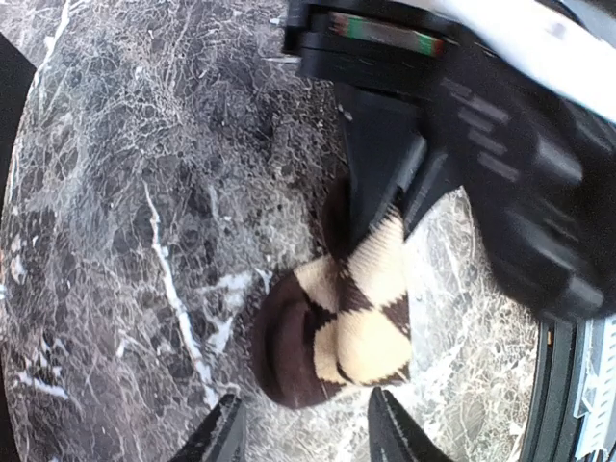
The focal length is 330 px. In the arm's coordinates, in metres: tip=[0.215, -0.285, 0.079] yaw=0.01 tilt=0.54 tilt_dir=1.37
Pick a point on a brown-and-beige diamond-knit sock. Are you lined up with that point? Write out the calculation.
Brown-and-beige diamond-knit sock: pixel (323, 313)
Going straight down, the gripper lands at: (293, 362)
Offset right in the picture ≈ 0.015 m
Offset up in the picture ≈ 0.022 m
Picture right, in the arm's axes = (cos(yaw), sin(yaw)) = (cos(0.01), sin(0.01)) = (1.000, 0.010)
Picture up, in the arm's axes = (-sin(yaw), cos(yaw)) = (-0.010, 1.000)
Move = offset right × picture right + offset up × picture up = 0.015 × (1.000, 0.010) + 0.022 × (-0.010, 1.000) = (0.015, 0.022) m
New position = tip + move = (0.215, -0.285) + (0.015, 0.022) = (0.230, -0.263) m
Distance to move = √(0.015² + 0.022²) = 0.027 m
Lined up (within 0.02 m)? 0.027 ≥ 0.02, so no
